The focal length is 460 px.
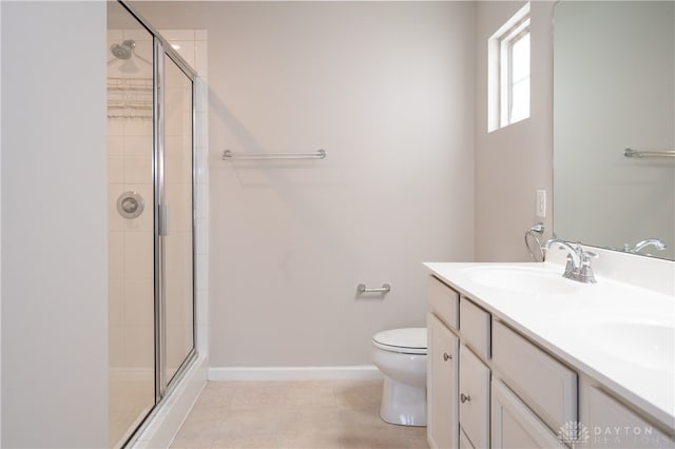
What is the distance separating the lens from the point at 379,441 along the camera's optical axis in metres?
2.14

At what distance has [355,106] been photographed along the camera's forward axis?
2.84 meters

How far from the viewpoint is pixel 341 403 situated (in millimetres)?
2535

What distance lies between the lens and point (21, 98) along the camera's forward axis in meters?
1.01

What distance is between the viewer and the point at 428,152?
112 inches

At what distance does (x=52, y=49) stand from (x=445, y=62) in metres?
2.27

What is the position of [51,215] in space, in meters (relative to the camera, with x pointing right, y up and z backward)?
(-0.69, 0.02, -1.11)

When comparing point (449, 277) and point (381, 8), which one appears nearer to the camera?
point (449, 277)

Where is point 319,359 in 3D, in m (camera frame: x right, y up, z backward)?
(-0.12, -0.85, -2.89)

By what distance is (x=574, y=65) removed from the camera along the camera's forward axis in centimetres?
173

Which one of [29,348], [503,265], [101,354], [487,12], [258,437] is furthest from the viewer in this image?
[487,12]

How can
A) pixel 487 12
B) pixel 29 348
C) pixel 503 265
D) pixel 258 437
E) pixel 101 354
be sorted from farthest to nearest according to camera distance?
pixel 487 12
pixel 258 437
pixel 503 265
pixel 101 354
pixel 29 348

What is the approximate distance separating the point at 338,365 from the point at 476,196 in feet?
4.45

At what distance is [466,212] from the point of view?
2875 mm

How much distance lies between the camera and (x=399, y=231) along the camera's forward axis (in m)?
2.87

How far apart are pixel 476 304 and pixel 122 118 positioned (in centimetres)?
151

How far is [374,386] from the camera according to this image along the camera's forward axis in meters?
2.78

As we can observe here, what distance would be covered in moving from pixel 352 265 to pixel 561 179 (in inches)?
54.1

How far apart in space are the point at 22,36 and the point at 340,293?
216 cm

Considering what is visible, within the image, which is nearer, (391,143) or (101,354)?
(101,354)

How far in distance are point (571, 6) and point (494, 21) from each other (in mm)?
820

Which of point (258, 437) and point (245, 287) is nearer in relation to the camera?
point (258, 437)

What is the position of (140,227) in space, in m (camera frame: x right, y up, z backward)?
(-0.84, -0.01, -1.97)
